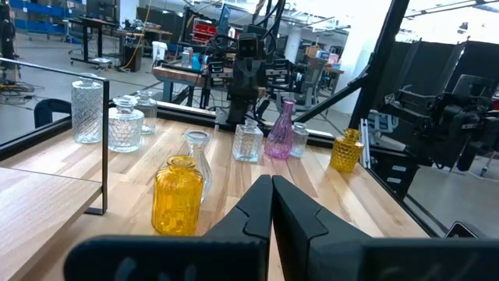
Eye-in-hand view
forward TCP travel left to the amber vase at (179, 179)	17.2 cm
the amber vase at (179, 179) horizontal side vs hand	left
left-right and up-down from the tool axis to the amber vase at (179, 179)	left by 9.6 cm, down by 8.9 cm
